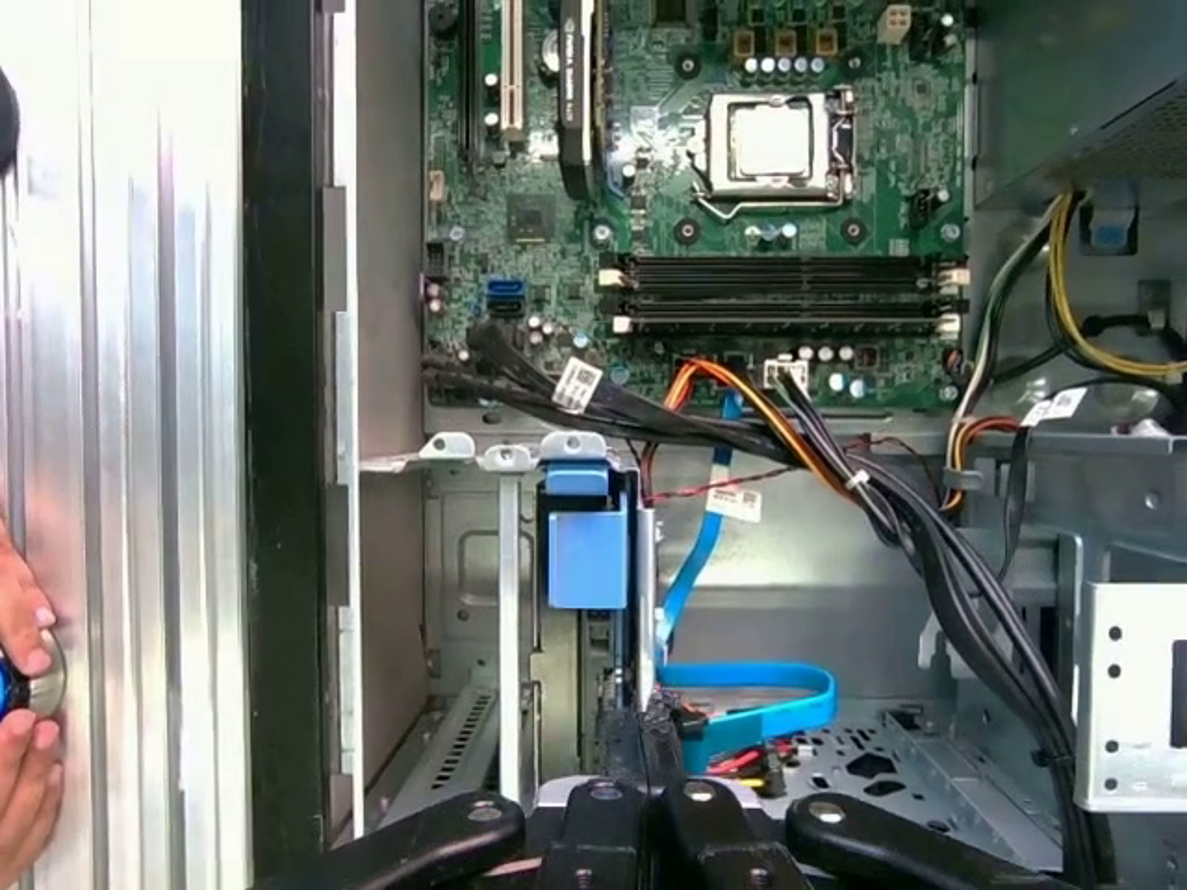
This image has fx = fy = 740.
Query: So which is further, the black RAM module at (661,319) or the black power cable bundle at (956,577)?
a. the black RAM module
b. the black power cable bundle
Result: a
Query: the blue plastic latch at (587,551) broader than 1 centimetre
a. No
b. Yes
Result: b
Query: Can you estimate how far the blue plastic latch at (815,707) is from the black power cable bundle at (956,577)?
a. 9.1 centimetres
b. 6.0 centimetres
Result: a
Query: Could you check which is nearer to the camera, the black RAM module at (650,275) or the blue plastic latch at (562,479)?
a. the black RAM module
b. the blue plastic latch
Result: b
